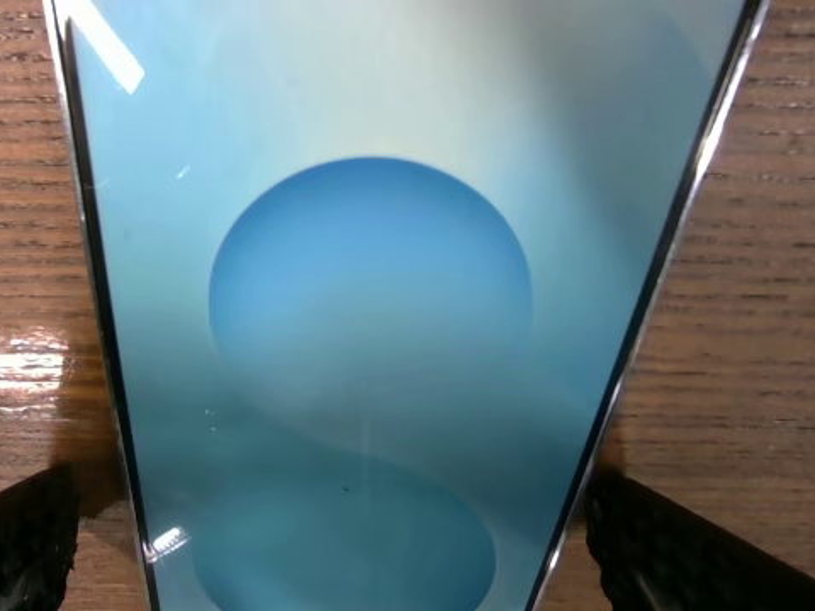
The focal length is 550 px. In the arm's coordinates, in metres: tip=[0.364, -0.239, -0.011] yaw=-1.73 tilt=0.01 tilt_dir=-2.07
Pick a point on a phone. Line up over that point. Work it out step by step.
Phone: at (387, 177)
Where the gripper would land: (336, 501)
Offset right in the picture ≈ 0.006 m
Offset up in the picture ≈ 0.057 m
Picture right, in the arm's axes = (cos(yaw), sin(yaw)) = (cos(-1.73), sin(-1.73)) = (-0.159, -0.987)
Picture up, in the arm's axes = (-sin(yaw), cos(yaw)) = (0.987, -0.159)
Move = offset right × picture right + offset up × picture up = 0.006 × (-0.159, -0.987) + 0.057 × (0.987, -0.159) = (0.055, -0.015) m
Target = tip + move = (0.364, -0.239) + (0.055, -0.015) = (0.419, -0.254) m
Length of the move = √(0.055² + (-0.015)²) = 0.057 m
Already lined up (within 0.02 m)? 0.057 ≥ 0.02, so no
